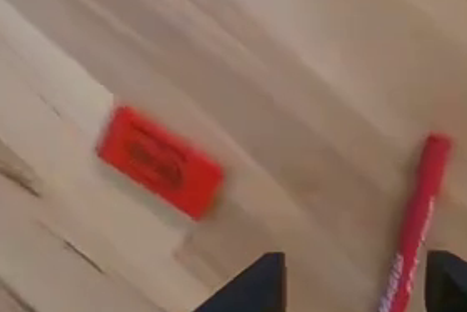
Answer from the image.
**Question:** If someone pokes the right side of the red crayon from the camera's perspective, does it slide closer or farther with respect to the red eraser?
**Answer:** Closer.

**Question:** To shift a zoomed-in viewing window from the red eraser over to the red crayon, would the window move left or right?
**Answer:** Right.

